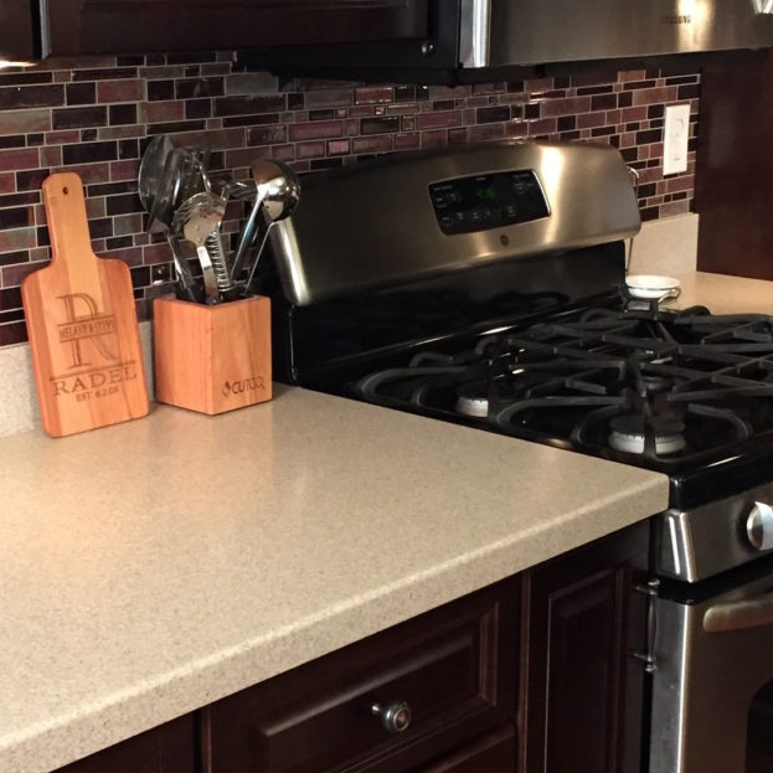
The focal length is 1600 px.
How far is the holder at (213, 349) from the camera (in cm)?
197.8
